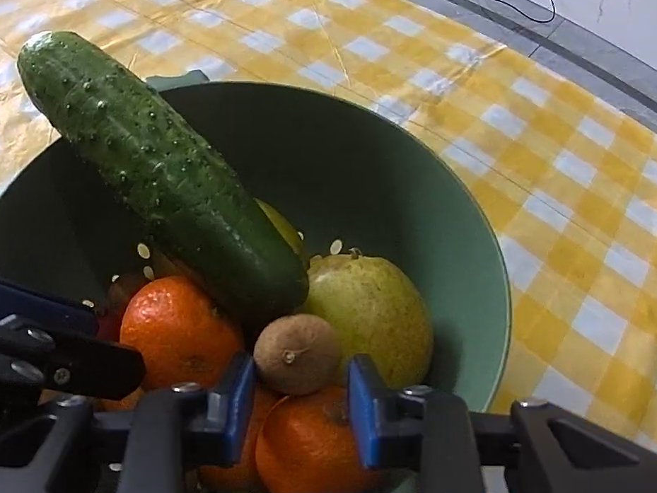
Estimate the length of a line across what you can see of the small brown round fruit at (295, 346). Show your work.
Physical span ≈ 2.5 cm
Edge pixels: (287, 316), (309, 393)
Apparent span = √((309 - 287)² + (393 - 316)²) = 80 px
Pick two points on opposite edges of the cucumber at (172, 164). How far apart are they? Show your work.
Physical span ≈ 3.5 cm
Edge pixels: (127, 204), (203, 139)
Apparent span = √((203 - 127)² + (204 - 139)²) = 100 px
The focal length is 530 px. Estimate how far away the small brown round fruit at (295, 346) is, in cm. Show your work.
Depth = focal length · physical span / apparent span = 530 · 2.5 / 80 = 16.6 cm
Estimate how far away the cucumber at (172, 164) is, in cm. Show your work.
Depth = focal length · physical span / apparent span = 530 · 3.5 / 100 = 18.6 cm
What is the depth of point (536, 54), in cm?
120.8
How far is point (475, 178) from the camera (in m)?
0.322
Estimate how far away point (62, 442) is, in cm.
7.4
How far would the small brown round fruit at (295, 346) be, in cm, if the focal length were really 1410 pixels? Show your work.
Depth = focal length · physical span / apparent span = 1410 · 2.5 / 80 = 44.1 cm
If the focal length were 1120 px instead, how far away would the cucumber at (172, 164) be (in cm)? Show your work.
Depth = focal length · physical span / apparent span = 1120 · 3.5 / 100 = 39.2 cm
